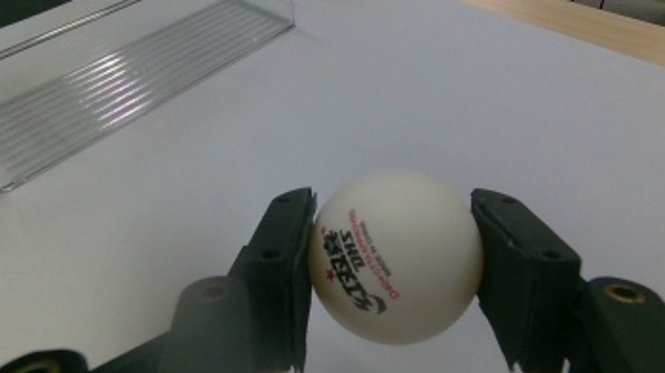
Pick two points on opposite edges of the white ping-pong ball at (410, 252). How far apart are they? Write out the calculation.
True size ≈ 3.5 cm
Endpoints: (315, 284), (477, 230)
Apparent size = √((477 - 315)² + (284 - 230)²) = 171 px
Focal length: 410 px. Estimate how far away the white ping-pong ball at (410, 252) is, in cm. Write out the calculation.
Depth = focal length · true size / apparent size = 410 · 3.5 / 171 = 8.4 cm
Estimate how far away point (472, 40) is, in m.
0.329
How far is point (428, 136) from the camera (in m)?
0.261
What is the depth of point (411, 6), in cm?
36.9
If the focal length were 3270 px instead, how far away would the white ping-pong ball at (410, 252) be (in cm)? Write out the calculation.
Depth = focal length · true size / apparent size = 3270 · 3.5 / 171 = 66.9 cm
